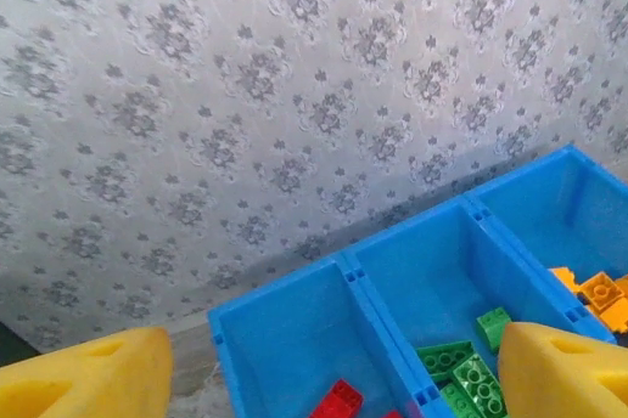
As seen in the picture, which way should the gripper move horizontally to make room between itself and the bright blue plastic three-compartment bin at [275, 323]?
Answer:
right
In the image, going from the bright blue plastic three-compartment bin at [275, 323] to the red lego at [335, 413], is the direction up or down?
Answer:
down
